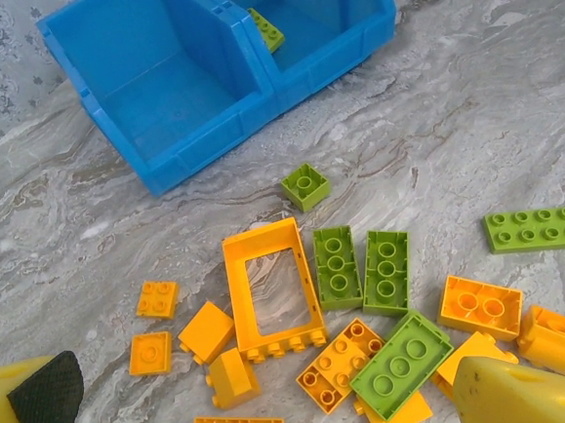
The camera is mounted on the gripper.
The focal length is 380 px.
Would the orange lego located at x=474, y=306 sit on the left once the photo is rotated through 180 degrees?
yes
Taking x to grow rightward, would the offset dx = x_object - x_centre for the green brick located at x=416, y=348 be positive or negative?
positive
